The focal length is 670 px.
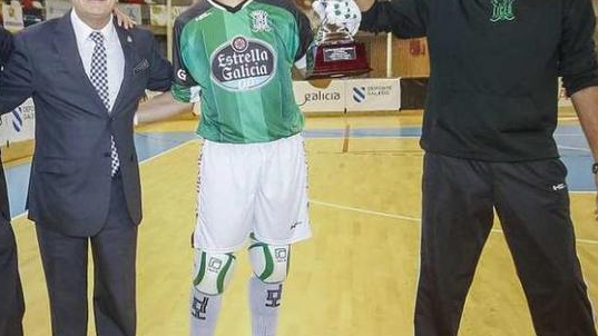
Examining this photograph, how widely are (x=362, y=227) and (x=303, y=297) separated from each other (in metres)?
1.89

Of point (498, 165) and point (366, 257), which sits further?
point (366, 257)

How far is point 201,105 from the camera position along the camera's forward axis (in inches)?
99.5

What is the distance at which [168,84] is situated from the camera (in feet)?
8.57

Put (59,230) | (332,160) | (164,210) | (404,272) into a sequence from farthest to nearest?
1. (332,160)
2. (164,210)
3. (404,272)
4. (59,230)

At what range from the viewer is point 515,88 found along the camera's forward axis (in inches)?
93.4

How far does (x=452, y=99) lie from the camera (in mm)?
2457

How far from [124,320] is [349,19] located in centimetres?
137

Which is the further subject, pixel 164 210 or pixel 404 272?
pixel 164 210

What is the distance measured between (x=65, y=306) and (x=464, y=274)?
1.50 m

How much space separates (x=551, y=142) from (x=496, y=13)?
19.1 inches

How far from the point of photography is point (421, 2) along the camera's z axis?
2.51 meters

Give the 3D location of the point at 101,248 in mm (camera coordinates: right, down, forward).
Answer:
(-731, 299, 2423)

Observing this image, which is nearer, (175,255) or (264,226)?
(264,226)

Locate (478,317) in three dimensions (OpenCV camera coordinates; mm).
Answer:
(973, 821, 3752)

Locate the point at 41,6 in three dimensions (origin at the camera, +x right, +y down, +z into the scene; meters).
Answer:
(-6.85, -4.32, 17.46)

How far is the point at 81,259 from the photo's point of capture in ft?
8.01

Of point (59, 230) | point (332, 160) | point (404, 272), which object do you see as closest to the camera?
point (59, 230)

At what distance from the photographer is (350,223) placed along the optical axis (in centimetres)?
605

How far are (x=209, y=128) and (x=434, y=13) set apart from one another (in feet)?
2.96

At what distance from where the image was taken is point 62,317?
2434 millimetres

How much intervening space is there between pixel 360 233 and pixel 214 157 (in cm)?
340

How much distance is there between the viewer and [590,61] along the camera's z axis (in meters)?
2.38
